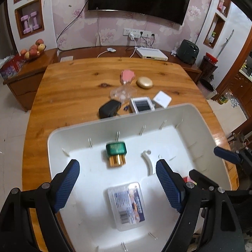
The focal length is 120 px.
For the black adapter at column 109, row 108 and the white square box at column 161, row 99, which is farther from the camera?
It would be the white square box.
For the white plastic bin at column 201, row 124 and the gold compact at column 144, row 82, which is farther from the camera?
It would be the gold compact.
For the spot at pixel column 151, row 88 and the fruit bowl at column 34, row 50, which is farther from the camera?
It would be the fruit bowl at column 34, row 50.
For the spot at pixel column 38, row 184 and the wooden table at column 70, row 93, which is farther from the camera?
It would be the wooden table at column 70, row 93.
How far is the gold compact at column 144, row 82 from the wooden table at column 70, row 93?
Roughly 23.5 centimeters in a straight line.
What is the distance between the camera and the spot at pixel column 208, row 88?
Somewhere near 130.9 centimeters.
